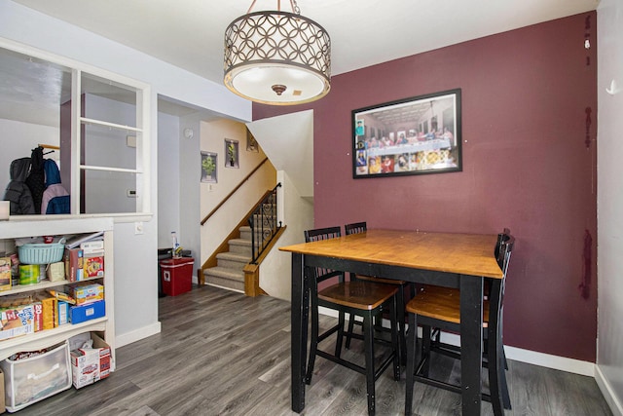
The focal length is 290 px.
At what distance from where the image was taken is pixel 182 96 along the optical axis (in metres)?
2.94

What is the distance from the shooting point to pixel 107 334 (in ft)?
6.58

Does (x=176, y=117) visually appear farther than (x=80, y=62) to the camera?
Yes

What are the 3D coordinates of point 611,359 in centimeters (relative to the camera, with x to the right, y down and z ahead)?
(175, 88, 171)

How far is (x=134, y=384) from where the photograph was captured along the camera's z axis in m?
1.88

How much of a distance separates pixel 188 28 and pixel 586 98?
9.48ft

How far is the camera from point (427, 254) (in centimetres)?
148

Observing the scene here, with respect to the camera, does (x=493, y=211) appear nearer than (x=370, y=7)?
No

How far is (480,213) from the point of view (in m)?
2.37

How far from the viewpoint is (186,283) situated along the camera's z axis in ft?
12.5

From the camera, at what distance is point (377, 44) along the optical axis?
2.45 m

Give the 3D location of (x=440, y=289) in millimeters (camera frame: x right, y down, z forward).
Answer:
(787, 499, 1791)

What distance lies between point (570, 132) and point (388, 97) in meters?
1.40

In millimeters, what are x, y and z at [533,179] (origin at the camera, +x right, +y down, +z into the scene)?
(1654, -210, 2184)

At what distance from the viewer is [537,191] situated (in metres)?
2.17

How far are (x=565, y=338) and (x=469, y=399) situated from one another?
4.75 ft

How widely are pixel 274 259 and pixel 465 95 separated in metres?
2.91

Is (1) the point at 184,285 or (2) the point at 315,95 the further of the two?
(1) the point at 184,285

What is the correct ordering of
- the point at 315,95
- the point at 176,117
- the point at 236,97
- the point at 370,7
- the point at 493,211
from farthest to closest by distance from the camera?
the point at 176,117
the point at 236,97
the point at 493,211
the point at 370,7
the point at 315,95

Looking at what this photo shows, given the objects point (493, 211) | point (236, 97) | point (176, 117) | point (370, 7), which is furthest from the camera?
point (176, 117)

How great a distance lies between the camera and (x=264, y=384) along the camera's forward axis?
1.87 m

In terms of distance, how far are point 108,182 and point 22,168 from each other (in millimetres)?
685

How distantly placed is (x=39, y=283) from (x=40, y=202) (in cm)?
91
